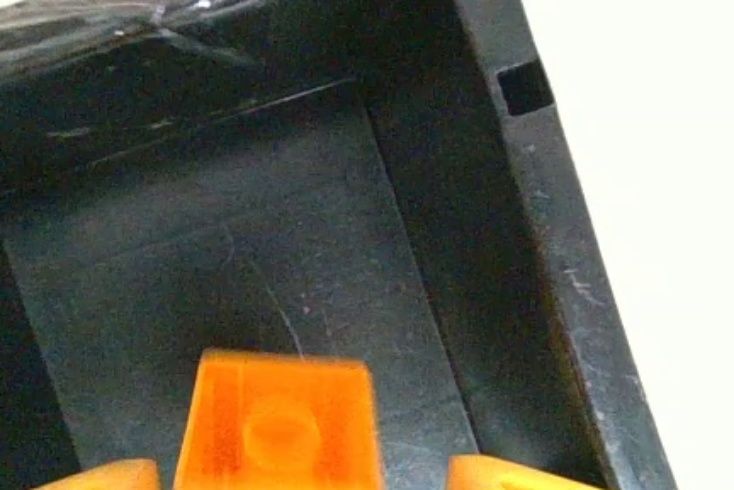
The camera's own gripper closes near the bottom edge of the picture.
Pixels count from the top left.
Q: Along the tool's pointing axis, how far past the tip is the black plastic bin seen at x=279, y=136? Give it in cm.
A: approximately 9.3 centimeters
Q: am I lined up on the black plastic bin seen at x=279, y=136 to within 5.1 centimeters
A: yes
